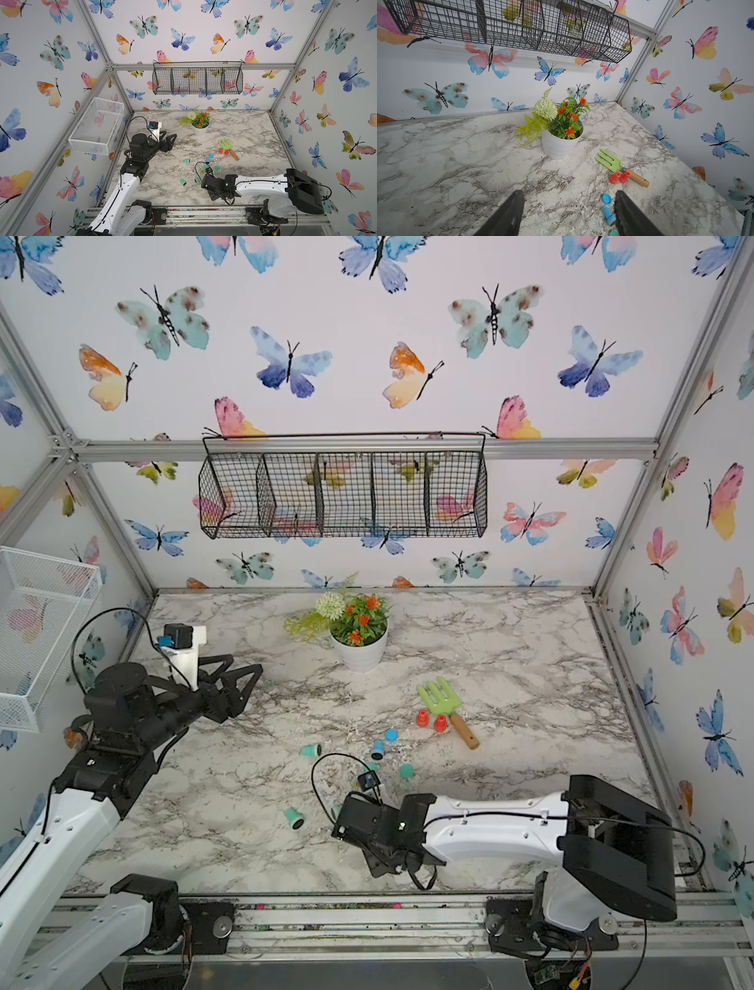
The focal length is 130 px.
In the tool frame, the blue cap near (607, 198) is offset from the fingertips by 11.7 cm to the right, 27.8 cm down and 18.6 cm forward.
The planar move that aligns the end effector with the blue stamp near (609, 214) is 11.1 cm to the right and 27.8 cm down.
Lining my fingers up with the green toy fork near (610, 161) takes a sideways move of 16.1 cm to the right.
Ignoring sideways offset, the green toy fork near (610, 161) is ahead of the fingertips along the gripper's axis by 31.1 cm.
